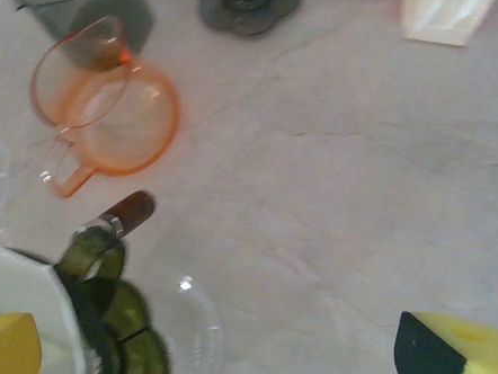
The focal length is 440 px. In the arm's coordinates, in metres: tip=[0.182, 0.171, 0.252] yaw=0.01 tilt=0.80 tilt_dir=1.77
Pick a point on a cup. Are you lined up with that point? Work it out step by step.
Cup: at (126, 122)
Spot straight below the gripper: (283, 320)
Gap right in the image ≈ -0.126 m
Gap up in the image ≈ 0.166 m
Image right, in the arm's axes = (cos(yaw), sin(yaw)) = (cos(0.01), sin(0.01)) = (1.000, 0.010)
Image up, in the arm's axes = (-sin(yaw), cos(yaw)) = (-0.010, 1.000)
Move = gap right × image right + gap up × image up = -0.126 × (1.000, 0.010) + 0.166 × (-0.010, 1.000) = (-0.128, 0.165) m
Goal = tip + move = (0.182, 0.171) + (-0.128, 0.165) = (0.054, 0.336) m
Distance to move = √((-0.128)² + 0.165²) = 0.209 m
Lined up (within 0.02 m)? 0.209 ≥ 0.02, so no
